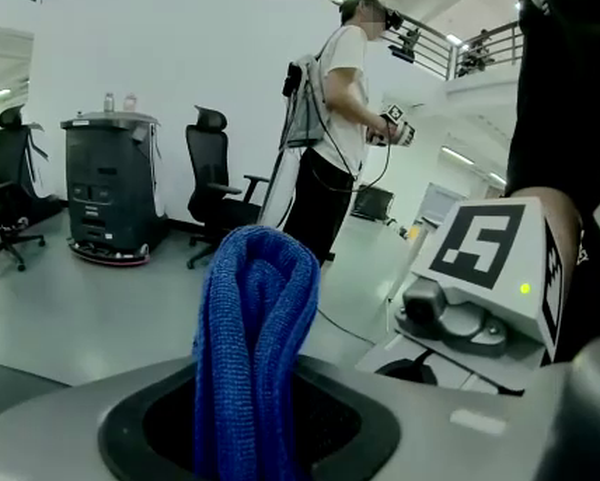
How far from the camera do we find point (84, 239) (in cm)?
102.4

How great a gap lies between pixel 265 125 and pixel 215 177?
0.623 metres

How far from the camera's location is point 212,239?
5.557ft

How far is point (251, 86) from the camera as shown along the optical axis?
1.507 metres

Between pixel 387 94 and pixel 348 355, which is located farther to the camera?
pixel 387 94

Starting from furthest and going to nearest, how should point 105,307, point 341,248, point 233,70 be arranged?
point 341,248, point 233,70, point 105,307

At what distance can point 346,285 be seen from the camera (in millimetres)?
1914

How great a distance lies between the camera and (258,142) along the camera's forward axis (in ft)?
5.566

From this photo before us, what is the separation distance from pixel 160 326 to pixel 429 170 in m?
5.716

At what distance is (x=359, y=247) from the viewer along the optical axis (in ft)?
9.499

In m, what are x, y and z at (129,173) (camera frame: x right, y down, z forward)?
(-1.053, -0.456, 1.038)

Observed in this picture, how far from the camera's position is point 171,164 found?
5.333 feet

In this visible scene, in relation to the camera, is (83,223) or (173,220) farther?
(173,220)

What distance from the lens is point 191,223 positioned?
6.210 feet

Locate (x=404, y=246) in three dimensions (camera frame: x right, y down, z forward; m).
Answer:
(1.803, 0.084, 3.640)

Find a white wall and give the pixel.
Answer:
[174, 42]

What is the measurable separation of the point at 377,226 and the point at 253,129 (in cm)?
333.4

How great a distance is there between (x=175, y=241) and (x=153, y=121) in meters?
1.042
